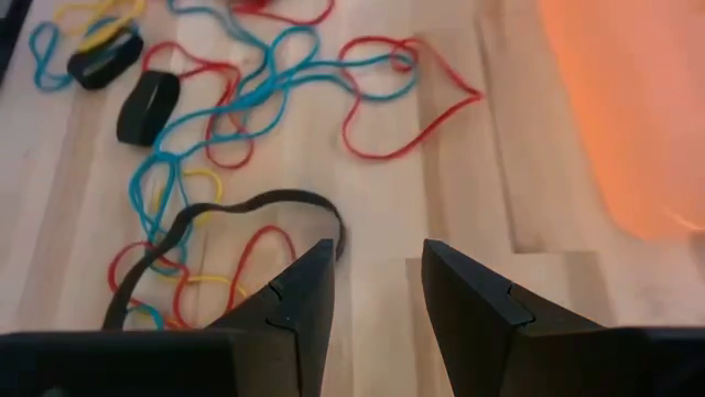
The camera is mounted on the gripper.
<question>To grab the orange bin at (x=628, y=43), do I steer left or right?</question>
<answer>right</answer>
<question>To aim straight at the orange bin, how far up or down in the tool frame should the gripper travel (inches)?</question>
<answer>up 2.6 in</answer>
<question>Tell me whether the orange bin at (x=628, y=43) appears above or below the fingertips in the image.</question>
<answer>above</answer>
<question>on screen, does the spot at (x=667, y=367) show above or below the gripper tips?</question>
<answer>below</answer>
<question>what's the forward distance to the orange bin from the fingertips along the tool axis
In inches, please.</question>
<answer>5.8 in</answer>
